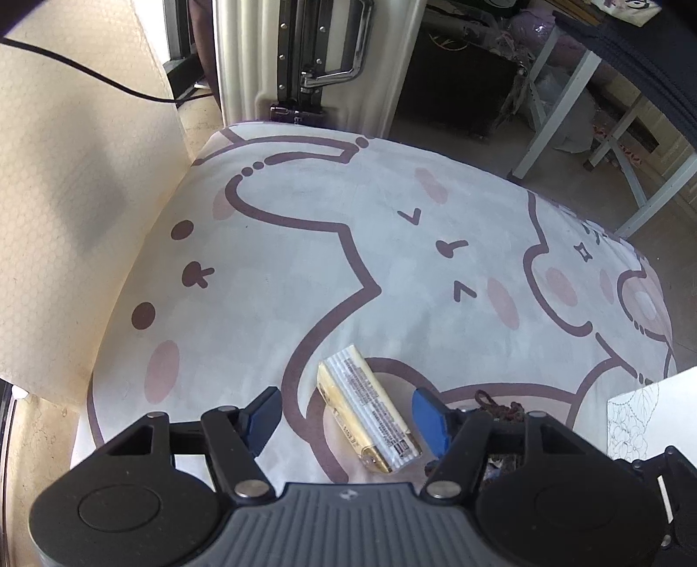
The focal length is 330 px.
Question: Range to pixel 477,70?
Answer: Roughly 0.498 meters.

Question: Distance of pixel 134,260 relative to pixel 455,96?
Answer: Roughly 0.695 meters.

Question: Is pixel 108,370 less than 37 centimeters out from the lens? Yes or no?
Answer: Yes.

